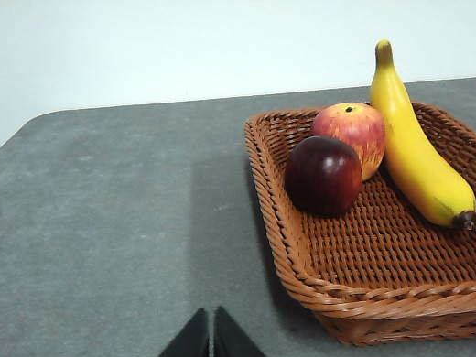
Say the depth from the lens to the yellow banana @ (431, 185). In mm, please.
320 millimetres.
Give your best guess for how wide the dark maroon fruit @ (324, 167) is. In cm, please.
6.1 centimetres.
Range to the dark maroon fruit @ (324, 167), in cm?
32.7 centimetres.
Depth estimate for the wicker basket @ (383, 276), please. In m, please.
0.291 metres.
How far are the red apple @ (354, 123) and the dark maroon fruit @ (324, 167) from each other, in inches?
2.7 inches.
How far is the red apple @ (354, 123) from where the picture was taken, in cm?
36.6 centimetres.
